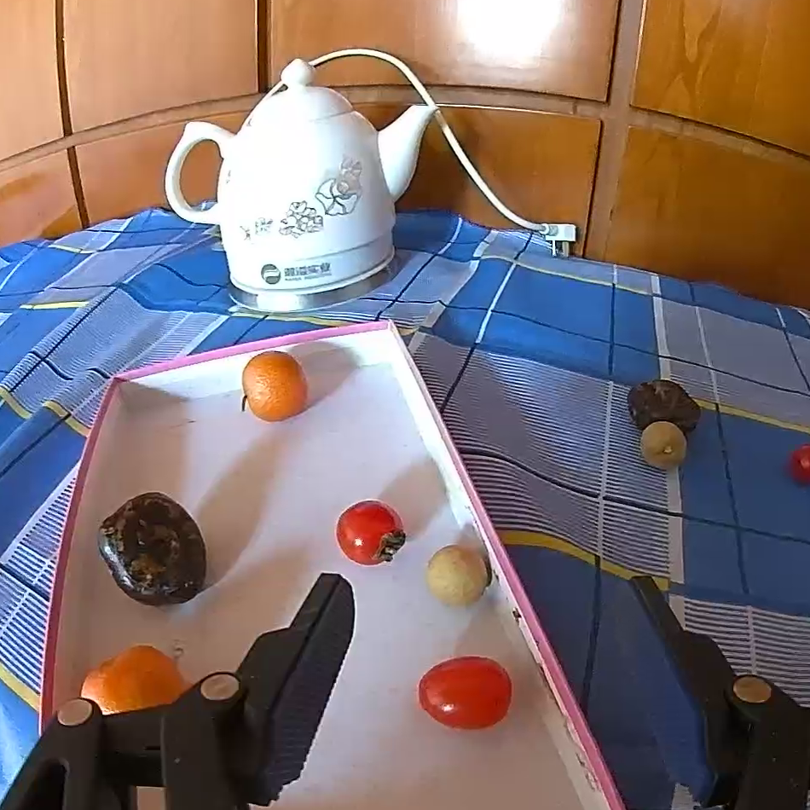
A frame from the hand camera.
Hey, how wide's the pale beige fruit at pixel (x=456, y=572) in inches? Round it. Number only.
1

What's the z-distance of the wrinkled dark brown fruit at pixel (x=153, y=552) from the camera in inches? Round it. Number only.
7

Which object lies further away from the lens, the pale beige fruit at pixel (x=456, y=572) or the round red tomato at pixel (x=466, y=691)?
pale beige fruit

